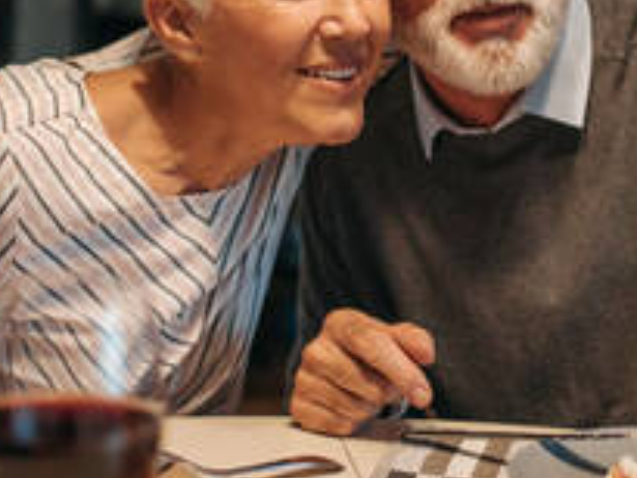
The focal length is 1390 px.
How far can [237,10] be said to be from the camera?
1.40 meters

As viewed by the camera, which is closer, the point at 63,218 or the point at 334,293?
the point at 63,218

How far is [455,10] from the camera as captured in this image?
60.5 inches

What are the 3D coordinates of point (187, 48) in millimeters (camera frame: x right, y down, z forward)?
(-138, -202, 1464)

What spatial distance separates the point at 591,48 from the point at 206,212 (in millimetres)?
500

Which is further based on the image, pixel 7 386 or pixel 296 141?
pixel 296 141

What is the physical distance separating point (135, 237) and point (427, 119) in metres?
0.39

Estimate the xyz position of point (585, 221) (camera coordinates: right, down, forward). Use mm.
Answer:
(296, -20, 1549)

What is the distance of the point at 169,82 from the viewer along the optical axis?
5.02 ft

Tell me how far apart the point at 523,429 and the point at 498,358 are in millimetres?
286

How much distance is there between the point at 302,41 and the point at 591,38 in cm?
41

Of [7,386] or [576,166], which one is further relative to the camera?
[576,166]

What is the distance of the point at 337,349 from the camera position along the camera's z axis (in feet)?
4.13

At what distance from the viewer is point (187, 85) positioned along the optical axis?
4.94ft

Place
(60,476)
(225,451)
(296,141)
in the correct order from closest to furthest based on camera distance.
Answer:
(60,476)
(225,451)
(296,141)

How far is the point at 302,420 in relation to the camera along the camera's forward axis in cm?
128

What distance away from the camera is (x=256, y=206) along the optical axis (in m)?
1.54

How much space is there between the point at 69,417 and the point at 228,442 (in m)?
0.50

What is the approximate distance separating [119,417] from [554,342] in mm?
874

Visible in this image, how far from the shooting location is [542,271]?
1542 millimetres

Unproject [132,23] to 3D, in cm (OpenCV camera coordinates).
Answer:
(-73, -85, 541)

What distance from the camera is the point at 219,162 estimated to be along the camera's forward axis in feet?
4.88

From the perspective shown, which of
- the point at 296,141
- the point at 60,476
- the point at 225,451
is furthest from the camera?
the point at 296,141
